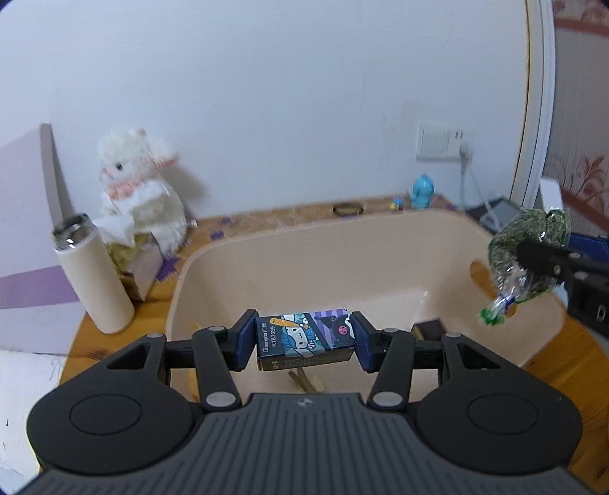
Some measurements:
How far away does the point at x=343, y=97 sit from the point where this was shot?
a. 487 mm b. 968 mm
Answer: a
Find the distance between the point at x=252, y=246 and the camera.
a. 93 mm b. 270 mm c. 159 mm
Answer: b
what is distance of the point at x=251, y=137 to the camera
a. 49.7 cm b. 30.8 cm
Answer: a
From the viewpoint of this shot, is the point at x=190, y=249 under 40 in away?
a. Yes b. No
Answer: a
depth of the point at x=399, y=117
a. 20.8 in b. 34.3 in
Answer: a
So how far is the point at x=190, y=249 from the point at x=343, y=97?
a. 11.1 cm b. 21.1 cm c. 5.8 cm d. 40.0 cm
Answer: d
